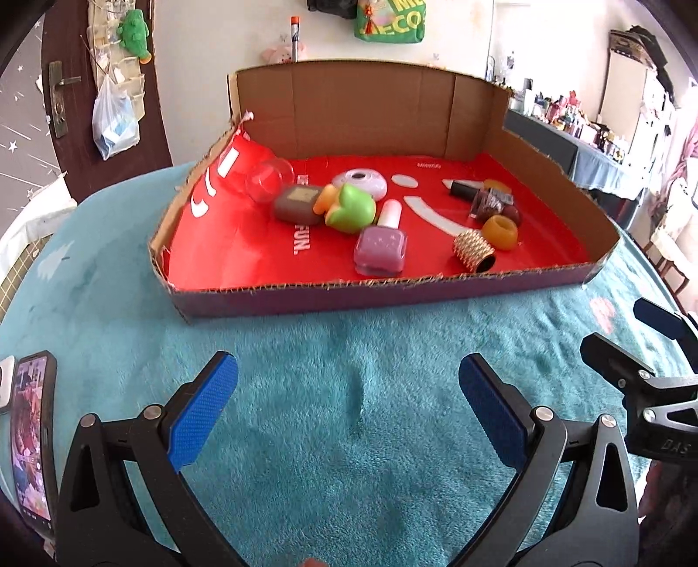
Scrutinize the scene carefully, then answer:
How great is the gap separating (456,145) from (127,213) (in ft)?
1.554

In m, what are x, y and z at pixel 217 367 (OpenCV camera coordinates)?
(-0.050, 0.035, 0.091)

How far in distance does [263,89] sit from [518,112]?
4.936 feet

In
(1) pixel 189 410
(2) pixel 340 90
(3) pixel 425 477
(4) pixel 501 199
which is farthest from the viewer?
(2) pixel 340 90

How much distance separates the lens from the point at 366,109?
0.297 m

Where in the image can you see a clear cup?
[270, 179]

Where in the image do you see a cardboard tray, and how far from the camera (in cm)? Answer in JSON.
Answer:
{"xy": [392, 294], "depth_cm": 15.2}

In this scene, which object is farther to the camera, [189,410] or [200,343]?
[200,343]

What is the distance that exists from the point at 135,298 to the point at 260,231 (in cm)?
12.3

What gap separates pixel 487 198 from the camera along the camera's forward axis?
22.9 centimetres

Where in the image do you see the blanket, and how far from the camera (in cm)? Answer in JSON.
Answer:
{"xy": [340, 349], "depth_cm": 15.3}

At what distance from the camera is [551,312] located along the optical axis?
173mm

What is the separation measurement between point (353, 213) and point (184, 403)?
0.169m

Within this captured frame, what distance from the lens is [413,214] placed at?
24.6cm

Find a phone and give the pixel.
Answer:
[31,440]

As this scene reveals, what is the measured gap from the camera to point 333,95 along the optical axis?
0.919ft

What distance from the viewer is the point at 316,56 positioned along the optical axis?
3.074 feet

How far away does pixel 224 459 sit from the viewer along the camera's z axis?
103 mm

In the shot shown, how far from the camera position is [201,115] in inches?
40.75

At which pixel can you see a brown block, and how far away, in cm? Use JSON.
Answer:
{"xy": [296, 203], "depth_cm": 22.3}

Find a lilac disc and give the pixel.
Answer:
(360,183)

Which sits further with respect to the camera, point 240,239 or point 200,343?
point 240,239

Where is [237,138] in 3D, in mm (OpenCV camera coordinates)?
(-127, -162, 264)
